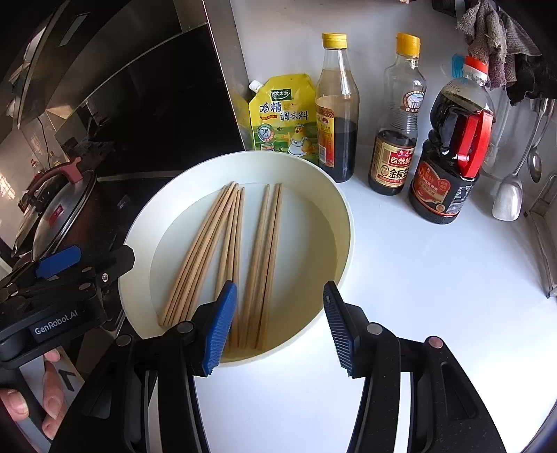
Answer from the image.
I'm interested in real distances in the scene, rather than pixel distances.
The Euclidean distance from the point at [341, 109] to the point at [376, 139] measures 7.0 centimetres.
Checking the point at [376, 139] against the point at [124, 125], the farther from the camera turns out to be the point at [124, 125].
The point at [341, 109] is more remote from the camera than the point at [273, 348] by 9.9 centimetres.
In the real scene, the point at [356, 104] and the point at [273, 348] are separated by 30.5 centimetres, point to point.
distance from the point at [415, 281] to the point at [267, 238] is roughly 20.5 centimetres
